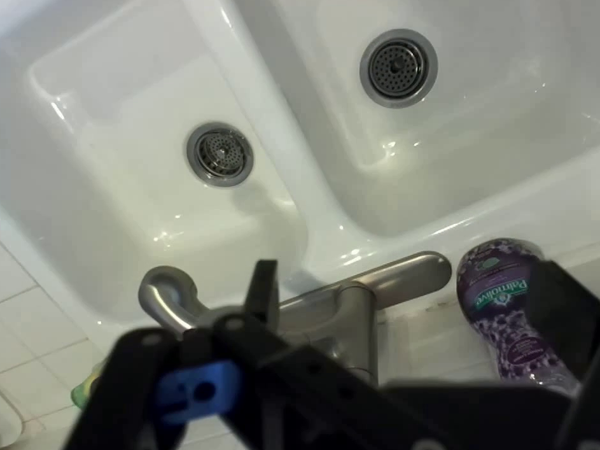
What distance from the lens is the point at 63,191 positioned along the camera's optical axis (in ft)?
2.461

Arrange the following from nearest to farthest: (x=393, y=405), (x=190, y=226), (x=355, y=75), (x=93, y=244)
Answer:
(x=393, y=405) < (x=355, y=75) < (x=93, y=244) < (x=190, y=226)

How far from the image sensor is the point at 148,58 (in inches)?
27.89

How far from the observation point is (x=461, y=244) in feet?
1.888

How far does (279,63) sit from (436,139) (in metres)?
0.272

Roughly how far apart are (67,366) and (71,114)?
0.407 meters

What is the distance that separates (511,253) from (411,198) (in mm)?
171

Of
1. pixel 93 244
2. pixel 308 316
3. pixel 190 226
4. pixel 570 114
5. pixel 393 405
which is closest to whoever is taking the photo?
pixel 393 405

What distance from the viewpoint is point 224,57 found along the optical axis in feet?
1.756

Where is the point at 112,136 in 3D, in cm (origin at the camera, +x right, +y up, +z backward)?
(-30.8, 14.6, -78.1)

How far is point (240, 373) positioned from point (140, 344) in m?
0.023

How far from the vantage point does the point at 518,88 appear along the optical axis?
66.3 centimetres

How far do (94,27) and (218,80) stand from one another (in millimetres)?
187

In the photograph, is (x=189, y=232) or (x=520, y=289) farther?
(x=189, y=232)

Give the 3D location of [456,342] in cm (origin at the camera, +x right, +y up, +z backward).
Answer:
(19.3, -14.5, -56.6)

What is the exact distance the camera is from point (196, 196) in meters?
0.822

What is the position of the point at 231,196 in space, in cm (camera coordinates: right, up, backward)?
(-11.8, 4.9, -81.5)

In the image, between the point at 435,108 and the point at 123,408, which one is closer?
the point at 123,408

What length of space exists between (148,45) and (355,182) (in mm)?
368

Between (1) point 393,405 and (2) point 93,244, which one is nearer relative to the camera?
(1) point 393,405

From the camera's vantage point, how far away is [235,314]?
4.67 inches

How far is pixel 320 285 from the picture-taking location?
63.7cm

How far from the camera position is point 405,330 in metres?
0.623
